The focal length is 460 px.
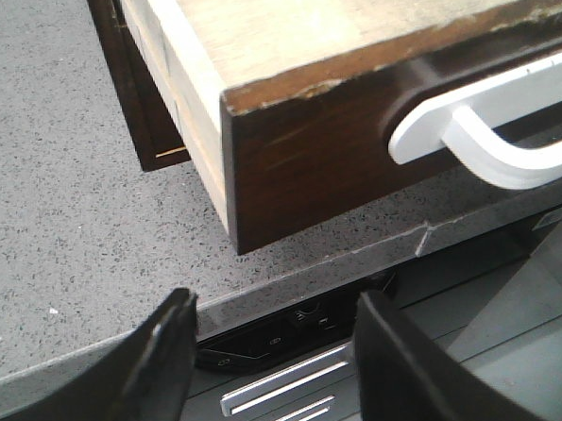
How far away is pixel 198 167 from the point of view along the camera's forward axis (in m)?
0.194

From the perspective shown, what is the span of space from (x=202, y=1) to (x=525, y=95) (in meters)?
0.177

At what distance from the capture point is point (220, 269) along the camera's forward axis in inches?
11.65

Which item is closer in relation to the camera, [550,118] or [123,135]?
[550,118]

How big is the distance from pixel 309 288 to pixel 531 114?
173 millimetres

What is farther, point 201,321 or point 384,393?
point 201,321

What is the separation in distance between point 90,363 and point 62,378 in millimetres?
18

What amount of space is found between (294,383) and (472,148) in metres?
0.432

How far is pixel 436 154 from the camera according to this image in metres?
0.182

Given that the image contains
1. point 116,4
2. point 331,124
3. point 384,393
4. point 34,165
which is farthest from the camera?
point 34,165

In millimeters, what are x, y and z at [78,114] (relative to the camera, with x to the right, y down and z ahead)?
(-161, -77, 371)

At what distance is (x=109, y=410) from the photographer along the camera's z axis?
0.214ft

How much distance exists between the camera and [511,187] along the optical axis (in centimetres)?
15.6

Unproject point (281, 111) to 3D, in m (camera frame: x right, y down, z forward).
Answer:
(0.000, -0.027, 0.125)

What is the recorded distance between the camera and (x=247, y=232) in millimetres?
167

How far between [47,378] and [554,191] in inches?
14.03

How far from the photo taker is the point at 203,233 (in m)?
0.310

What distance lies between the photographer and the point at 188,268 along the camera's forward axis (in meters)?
0.296

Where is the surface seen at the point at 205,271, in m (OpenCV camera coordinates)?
(-0.048, 0.038, 0.295)

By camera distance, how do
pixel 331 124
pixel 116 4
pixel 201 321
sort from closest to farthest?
pixel 331 124, pixel 116 4, pixel 201 321

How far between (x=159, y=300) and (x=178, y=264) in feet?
0.084

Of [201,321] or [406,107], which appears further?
[201,321]

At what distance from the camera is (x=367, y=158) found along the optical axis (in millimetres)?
162
